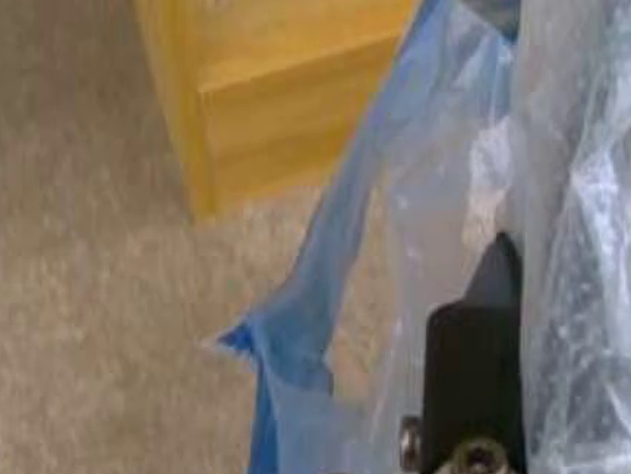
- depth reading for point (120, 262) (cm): 53.7
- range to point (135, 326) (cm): 51.0
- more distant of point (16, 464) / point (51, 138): point (51, 138)
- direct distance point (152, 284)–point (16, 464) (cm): 12.0
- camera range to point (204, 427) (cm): 46.9
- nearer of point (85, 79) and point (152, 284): point (152, 284)
